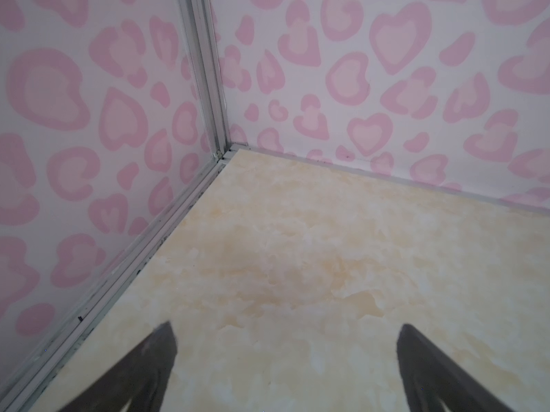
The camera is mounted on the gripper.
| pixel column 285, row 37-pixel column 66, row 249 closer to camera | pixel column 66, row 249 |
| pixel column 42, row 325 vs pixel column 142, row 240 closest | pixel column 42, row 325 |
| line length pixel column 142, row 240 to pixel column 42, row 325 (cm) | 14.1 |
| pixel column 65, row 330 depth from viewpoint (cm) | 28.9 |
